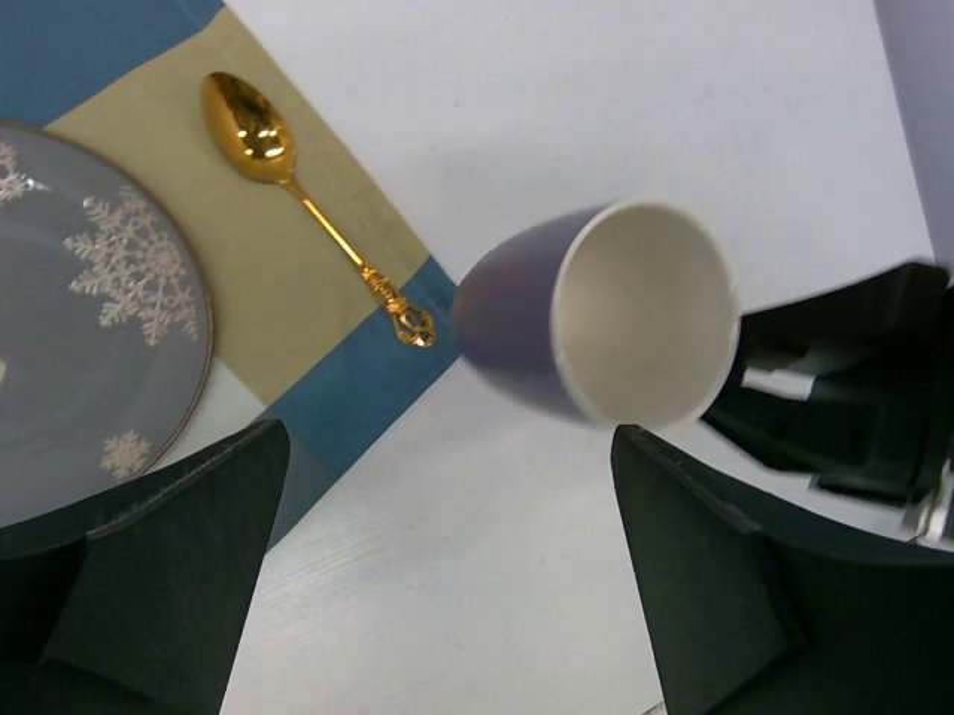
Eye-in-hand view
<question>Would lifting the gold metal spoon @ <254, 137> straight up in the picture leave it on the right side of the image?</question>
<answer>No</answer>
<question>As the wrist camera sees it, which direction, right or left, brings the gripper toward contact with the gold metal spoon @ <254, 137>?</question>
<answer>Left</answer>
